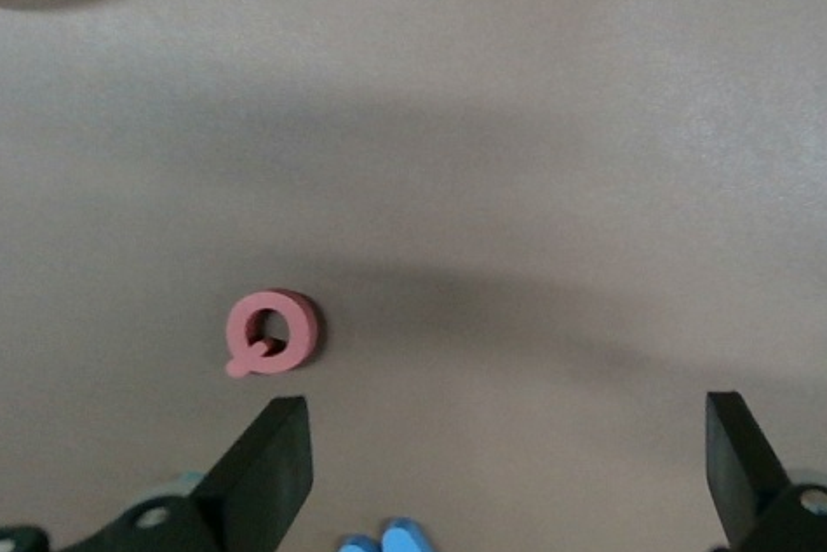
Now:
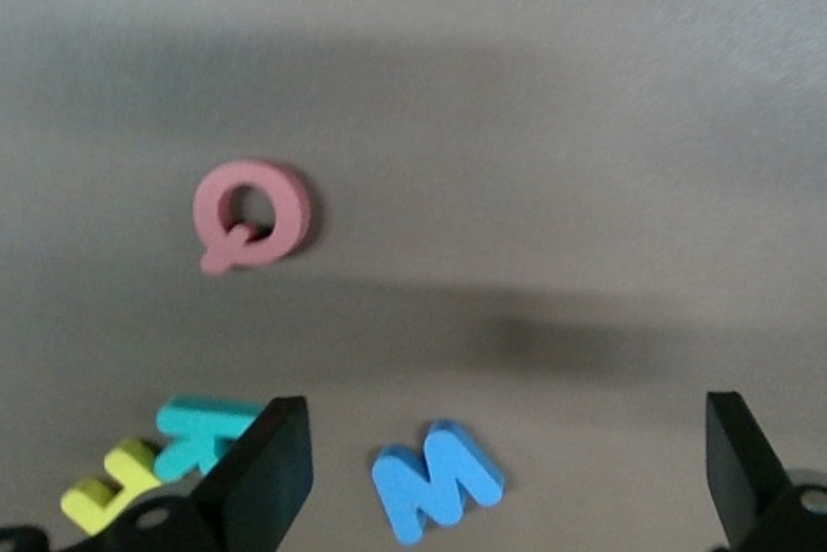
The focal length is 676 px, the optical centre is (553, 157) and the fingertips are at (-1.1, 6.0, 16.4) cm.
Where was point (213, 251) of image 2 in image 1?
[237, 360]
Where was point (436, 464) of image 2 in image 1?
out of view
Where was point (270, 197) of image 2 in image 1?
[286, 319]
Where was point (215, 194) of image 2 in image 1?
[243, 316]
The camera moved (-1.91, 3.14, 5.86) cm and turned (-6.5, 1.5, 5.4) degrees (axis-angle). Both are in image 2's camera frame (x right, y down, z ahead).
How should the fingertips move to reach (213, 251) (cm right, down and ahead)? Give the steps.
Same point in image 1: (237, 360)
Lens distortion: small
Corrected for the turn = (237, 360) rotated by (6.5, -1.5, -5.4) degrees = (242, 310)
Shift in y = 310 − 251 = 59 px
Pixels from centre = 310 − 157 = 153 px
Depth = (focal length × move down − pixels from centre × move ahead) / shift = (676 × 3.14 − 153 × 5.86) / 59 = (2122.64 − 896.58) / 59 = 1226.06 / 59 = 20.8 cm
Right of the camera = (x − centre x) × depth / focal length = (213 − 553) × 20.8 / 676 = -10.5 cm
Down from the camera = (y − centre y) × depth / focal length = (251 − 157) × 20.8 / 676 = 2.9 cm
From the fingertips = (right, down, depth) − fingertips = (-10.5, 2.9, 20.8) − (-1.1, 6.0, 16.4) = (-9.4, -3.1, 4.4) cm
Between the fingers? no
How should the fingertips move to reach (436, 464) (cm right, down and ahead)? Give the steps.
Same point in image 1: out of view, so can't triangulate
Estimated depth ≈ 21.6 cm
Right of the camera = (x − centre x) × depth / focal length = (436 − 553) × 21.6 / 676 = -3.7 cm
Down from the camera = (y − centre y) × depth / focal length = (464 − 157) × 21.6 / 676 = 9.8 cm
From the fingertips = (right, down, depth) − fingertips = (-3.7, 9.8, 21.6) − (-1.1, 6.0, 16.4) = (-2.6, 3.8, 5.2) cm
Between the fingers? no
